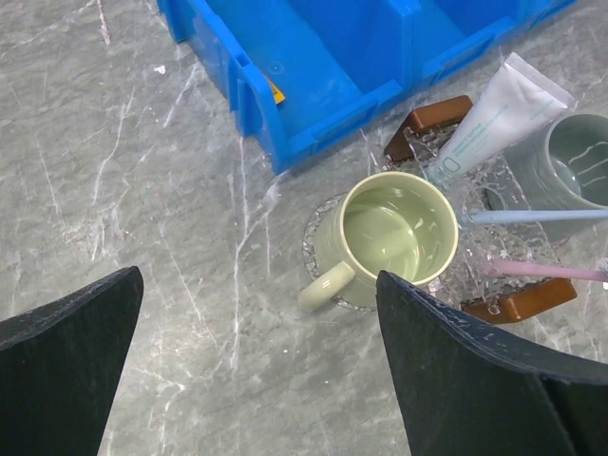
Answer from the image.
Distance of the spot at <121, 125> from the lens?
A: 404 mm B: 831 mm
A: 404 mm
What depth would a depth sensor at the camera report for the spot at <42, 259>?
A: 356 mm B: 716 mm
A: 356 mm
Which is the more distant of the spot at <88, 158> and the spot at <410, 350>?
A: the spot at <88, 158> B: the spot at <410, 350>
A: the spot at <88, 158>
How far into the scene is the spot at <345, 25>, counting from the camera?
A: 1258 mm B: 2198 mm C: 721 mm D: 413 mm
D: 413 mm
